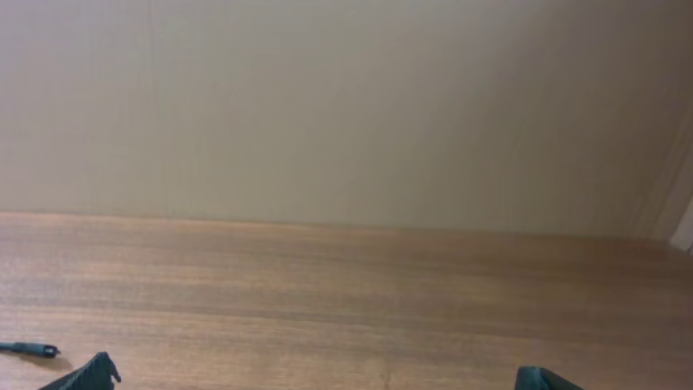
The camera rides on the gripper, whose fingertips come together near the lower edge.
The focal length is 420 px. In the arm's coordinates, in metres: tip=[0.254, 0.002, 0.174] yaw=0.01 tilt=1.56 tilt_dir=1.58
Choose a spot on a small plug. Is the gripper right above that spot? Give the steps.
Small plug: pixel (35, 349)
Going straight down, the gripper lands: below the picture
Offset right in the picture ≈ -0.234 m
Offset up in the picture ≈ 0.207 m
Picture right, in the arm's axes = (cos(yaw), sin(yaw)) = (cos(0.01), sin(0.01)) = (1.000, 0.010)
Picture up, in the arm's axes = (-sin(yaw), cos(yaw)) = (-0.010, 1.000)
Move = offset right · picture right + offset up · picture up = -0.234 · (1.000, 0.010) + 0.207 · (-0.010, 1.000) = (-0.236, 0.205) m
Goal = tip + move = (0.254, 0.002) + (-0.236, 0.205) = (0.018, 0.207) m
Length of the move = √((-0.236)² + 0.205²) = 0.313 m
Lined up (within 0.02 m)? 0.313 ≥ 0.02, so no
